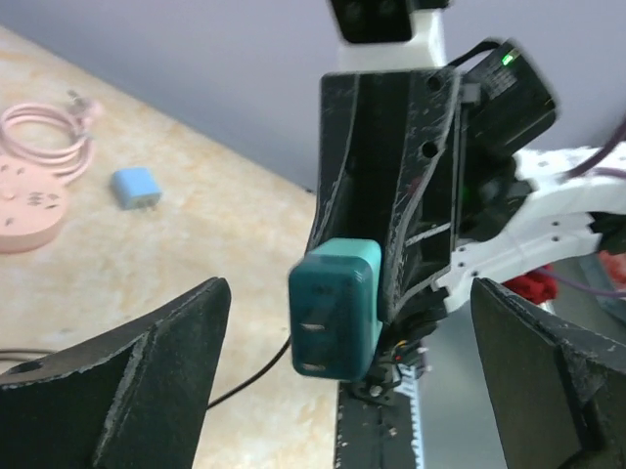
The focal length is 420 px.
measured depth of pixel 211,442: 41.5 cm
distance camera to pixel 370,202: 21.2 cm
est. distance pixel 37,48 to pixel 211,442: 57.6 cm
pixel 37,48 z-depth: 61.5 cm
